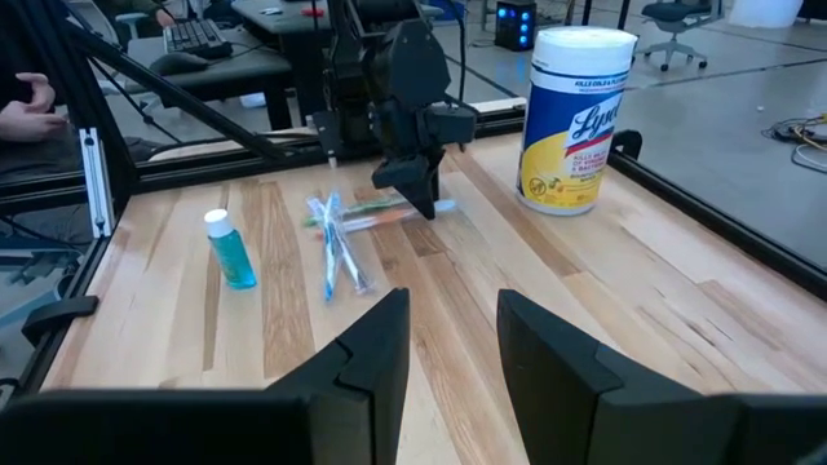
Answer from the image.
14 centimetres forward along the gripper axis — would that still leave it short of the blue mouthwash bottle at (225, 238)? yes
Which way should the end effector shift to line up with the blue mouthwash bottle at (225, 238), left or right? left
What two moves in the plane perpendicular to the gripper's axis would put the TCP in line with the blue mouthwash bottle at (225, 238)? left 20.0 centimetres, then down 9.4 centimetres
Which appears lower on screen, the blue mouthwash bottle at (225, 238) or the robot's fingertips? the robot's fingertips
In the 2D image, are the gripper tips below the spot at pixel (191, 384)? no
